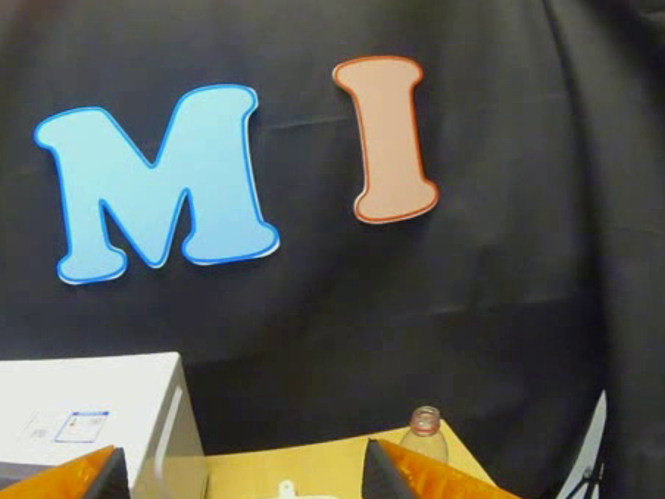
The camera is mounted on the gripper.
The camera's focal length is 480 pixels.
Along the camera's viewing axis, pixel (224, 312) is 28 in out.
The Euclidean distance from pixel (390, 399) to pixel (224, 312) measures 14 in.
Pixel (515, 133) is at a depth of 29 in.
